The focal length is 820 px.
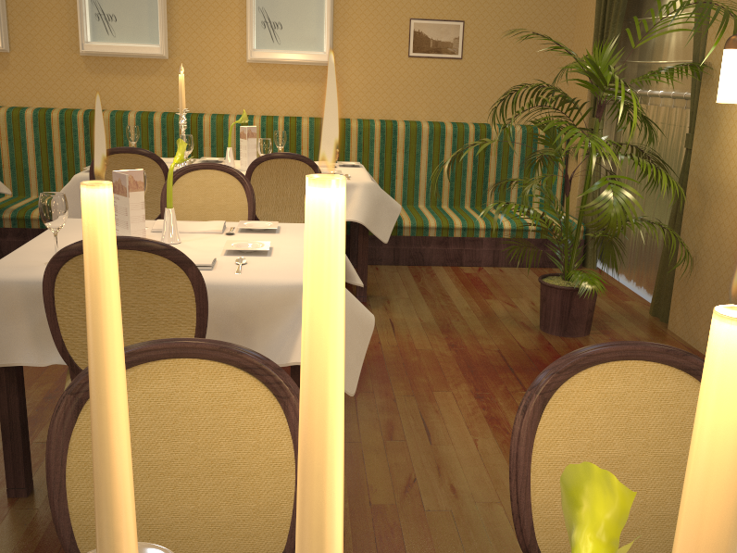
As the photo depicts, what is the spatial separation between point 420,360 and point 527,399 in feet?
8.99

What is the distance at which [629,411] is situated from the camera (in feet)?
4.63

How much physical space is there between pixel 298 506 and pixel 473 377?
3627 millimetres

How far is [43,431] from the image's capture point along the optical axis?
321 centimetres

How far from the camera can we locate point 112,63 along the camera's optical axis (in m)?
6.48

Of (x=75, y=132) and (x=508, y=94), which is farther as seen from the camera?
(x=75, y=132)

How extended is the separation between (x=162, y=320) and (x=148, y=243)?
240 millimetres

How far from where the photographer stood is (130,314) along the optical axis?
2286 millimetres

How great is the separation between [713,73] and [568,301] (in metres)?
1.43

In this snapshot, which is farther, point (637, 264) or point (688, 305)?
point (637, 264)

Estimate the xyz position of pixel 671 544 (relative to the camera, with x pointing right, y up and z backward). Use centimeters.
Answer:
(54, -48, -143)

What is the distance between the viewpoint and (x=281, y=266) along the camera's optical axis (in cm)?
277

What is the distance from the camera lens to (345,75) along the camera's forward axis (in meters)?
6.62

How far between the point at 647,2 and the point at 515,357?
10.1 feet

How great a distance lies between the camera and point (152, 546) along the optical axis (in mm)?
520

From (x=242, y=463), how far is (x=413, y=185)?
5456 millimetres

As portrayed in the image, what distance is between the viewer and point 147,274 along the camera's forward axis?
2234 mm

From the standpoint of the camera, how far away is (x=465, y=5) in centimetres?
655

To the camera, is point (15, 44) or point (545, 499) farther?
point (15, 44)

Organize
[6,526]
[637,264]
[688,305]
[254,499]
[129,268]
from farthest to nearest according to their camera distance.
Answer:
[637,264], [688,305], [6,526], [129,268], [254,499]

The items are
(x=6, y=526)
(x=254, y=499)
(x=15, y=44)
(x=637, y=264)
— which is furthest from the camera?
(x=15, y=44)

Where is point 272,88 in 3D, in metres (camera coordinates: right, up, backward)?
(-0.76, 1.49, -6.61)

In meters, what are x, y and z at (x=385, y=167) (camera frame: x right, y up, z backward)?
(0.01, 0.04, -0.31)
